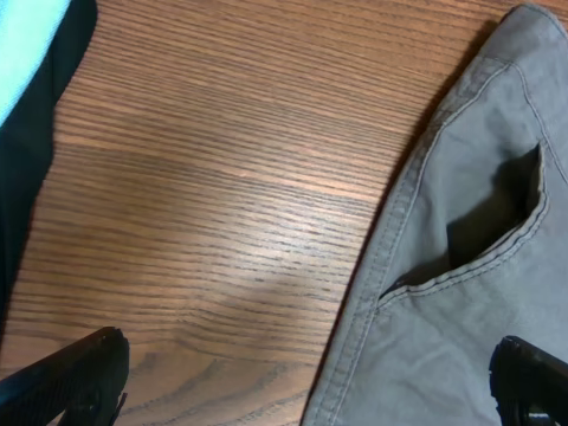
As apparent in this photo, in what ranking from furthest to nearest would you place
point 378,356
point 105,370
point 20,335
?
point 378,356 > point 20,335 > point 105,370

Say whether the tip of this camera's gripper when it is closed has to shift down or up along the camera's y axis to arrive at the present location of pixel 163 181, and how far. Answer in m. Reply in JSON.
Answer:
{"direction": "up", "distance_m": 0.049}

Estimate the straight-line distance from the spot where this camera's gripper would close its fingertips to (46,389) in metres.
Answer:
0.054

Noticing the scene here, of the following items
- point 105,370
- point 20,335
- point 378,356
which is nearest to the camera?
point 105,370

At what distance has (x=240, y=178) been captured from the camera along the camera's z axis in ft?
0.644

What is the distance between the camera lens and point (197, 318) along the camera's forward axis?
18.8 cm

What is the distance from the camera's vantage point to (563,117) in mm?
224

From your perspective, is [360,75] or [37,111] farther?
[360,75]

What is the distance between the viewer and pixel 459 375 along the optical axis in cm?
21.3

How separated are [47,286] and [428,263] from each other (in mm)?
189

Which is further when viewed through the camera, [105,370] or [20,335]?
[20,335]

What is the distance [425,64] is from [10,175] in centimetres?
21.6

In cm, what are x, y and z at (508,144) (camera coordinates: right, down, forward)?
(13.5, -4.1, 22.0)

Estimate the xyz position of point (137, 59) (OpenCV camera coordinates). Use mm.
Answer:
(-70, -74, 191)

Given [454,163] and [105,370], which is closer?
[105,370]

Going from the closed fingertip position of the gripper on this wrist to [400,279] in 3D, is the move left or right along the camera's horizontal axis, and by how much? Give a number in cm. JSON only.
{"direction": "right", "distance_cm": 5.8}

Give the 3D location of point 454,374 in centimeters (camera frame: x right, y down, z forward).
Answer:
(9.8, 9.3, 21.3)

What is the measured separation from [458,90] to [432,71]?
0.076ft

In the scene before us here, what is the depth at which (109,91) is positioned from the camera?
188mm

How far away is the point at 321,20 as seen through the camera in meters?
0.210

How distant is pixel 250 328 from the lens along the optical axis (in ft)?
0.629

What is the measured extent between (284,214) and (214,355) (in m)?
0.077

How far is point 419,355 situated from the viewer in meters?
0.208

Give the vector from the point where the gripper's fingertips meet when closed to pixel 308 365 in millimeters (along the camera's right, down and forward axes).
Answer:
(6, 44, 100)

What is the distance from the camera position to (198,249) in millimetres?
190

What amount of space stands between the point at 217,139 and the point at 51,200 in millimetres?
79

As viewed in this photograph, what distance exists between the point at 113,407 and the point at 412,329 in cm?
16.2
